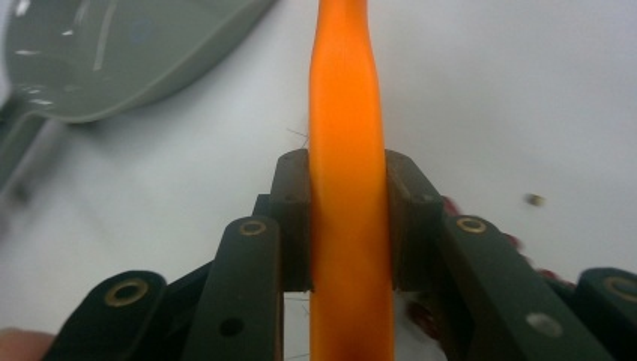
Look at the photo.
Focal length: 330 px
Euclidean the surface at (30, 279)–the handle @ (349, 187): 25 centimeters
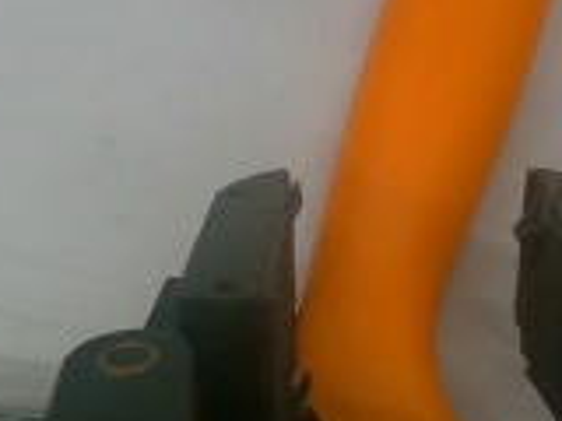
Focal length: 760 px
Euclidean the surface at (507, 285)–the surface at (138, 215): 6 centimeters
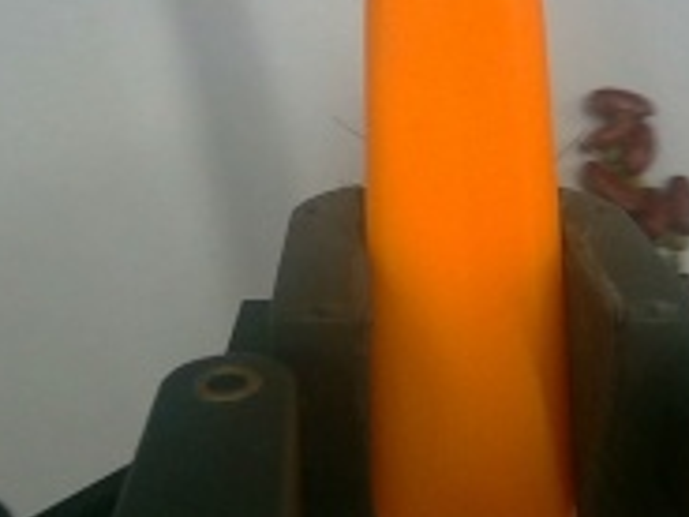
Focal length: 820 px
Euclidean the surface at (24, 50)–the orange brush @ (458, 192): 16 centimeters
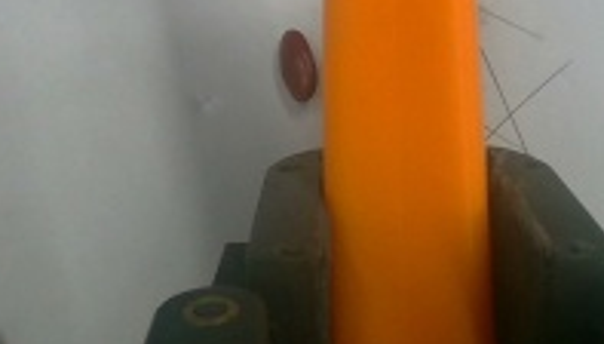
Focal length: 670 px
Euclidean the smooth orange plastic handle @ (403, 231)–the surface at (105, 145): 7 centimeters
